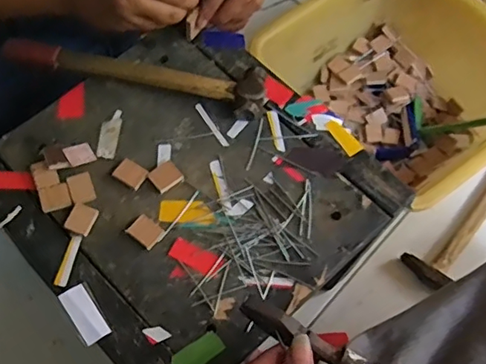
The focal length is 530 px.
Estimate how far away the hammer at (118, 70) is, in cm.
47.4
